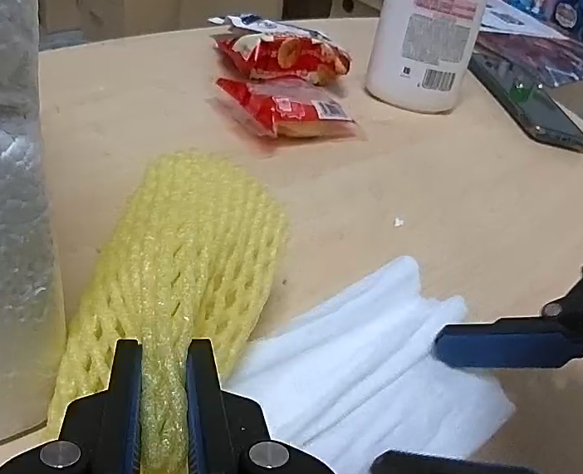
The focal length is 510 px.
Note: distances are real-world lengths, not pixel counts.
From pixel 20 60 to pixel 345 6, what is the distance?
804 mm

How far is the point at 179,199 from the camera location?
15.3cm

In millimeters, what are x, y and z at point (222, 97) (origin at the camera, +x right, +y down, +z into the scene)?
(-45, -94, 335)

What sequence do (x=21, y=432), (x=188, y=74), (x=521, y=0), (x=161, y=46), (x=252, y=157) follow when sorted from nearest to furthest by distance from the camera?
1. (x=21, y=432)
2. (x=252, y=157)
3. (x=188, y=74)
4. (x=161, y=46)
5. (x=521, y=0)

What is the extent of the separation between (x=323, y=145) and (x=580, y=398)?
20.8 centimetres

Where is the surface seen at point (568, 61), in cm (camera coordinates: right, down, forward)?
(45.1, -25.8, 68.6)

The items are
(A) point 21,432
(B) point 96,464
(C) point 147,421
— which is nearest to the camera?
(B) point 96,464

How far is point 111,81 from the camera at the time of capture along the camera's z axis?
0.326 m

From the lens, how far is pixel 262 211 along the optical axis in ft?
0.555

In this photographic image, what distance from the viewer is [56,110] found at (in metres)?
0.284

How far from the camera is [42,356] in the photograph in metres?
0.122

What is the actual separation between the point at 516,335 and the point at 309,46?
256mm

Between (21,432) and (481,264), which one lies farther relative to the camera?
(481,264)

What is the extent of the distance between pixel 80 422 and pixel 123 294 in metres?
0.042

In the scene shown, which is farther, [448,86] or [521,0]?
[521,0]

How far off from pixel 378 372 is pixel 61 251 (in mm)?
140

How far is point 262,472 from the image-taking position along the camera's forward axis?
77mm

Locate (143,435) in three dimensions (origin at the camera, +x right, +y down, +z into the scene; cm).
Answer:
(-3.1, 4.4, 10.3)

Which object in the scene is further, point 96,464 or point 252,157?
point 252,157

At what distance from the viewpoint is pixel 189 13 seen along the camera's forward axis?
41.84 inches

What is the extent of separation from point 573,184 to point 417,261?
0.209 metres

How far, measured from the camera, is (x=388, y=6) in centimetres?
33.9

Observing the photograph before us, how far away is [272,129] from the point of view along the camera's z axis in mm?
283
